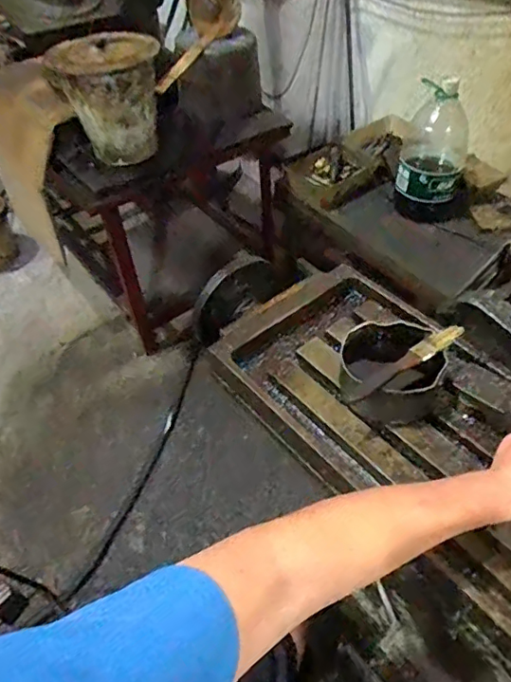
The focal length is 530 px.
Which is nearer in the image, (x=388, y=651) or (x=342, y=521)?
(x=342, y=521)

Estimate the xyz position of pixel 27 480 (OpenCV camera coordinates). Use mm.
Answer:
(-648, 395, 1550)

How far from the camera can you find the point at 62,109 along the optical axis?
1.408m

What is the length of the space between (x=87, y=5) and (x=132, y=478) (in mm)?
1252

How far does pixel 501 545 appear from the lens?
0.456 meters

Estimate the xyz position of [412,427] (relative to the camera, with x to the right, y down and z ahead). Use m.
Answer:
(0.169, 0.092, 0.563)

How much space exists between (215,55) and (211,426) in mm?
1054

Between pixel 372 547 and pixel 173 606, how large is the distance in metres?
0.148

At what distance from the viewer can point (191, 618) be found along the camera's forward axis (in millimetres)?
274

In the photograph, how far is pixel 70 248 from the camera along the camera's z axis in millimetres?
2166

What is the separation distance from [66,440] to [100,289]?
0.696 m

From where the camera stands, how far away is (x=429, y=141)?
1456mm

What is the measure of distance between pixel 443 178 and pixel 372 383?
1.075 meters

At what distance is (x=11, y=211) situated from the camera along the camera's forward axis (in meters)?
2.032

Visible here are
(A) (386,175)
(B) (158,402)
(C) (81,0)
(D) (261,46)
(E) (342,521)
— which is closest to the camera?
(E) (342,521)

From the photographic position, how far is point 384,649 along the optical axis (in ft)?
1.904

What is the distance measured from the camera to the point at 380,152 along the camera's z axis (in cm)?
178.4

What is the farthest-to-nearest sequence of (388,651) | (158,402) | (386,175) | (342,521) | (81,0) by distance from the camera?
(158,402) → (386,175) → (81,0) → (388,651) → (342,521)

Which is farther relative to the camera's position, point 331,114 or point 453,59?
point 331,114

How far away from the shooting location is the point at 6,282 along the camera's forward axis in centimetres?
207.3

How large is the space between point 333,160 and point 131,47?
0.665 metres

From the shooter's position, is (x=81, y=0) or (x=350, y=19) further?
(x=350, y=19)

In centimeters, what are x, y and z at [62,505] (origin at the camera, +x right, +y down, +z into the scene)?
(-52.0, 44.2, 146.7)
